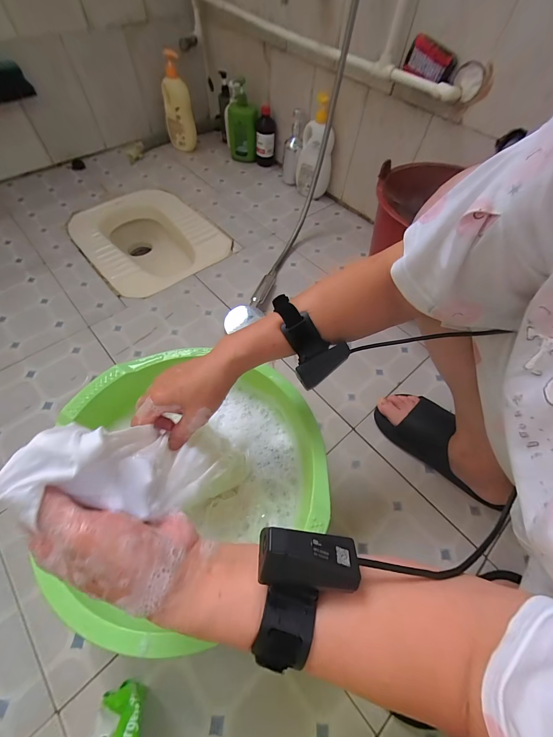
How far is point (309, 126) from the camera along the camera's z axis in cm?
86.5

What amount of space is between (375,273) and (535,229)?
0.149 metres

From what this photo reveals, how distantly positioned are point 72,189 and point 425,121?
112.1cm

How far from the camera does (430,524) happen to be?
20.43 inches

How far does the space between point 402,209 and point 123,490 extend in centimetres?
96.0

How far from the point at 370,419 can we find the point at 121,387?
48.0cm

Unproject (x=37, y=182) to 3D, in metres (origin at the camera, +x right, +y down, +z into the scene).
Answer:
(-0.818, -0.637, 0.994)

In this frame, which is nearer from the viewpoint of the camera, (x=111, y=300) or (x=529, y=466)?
(x=529, y=466)

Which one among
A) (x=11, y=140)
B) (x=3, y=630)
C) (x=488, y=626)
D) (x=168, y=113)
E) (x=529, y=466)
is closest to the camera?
(x=488, y=626)

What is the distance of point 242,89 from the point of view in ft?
3.205

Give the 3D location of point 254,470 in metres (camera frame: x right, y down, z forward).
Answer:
(-0.035, 0.166, 0.470)

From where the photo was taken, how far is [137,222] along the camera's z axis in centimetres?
100.9

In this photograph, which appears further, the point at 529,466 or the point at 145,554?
the point at 529,466

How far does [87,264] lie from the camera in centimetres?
82.2

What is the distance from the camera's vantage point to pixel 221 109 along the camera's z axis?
1.176m

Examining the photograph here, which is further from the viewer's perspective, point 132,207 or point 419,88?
point 132,207

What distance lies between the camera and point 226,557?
0.735 feet

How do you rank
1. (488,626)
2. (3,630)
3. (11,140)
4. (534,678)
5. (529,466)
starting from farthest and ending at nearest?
(11,140), (3,630), (529,466), (488,626), (534,678)

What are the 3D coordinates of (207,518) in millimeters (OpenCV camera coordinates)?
(-95, 207, 400)

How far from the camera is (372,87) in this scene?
0.734 metres

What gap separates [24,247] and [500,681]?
1.212 m

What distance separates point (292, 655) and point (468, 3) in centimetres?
119.0

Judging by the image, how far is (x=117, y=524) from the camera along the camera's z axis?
0.634 ft
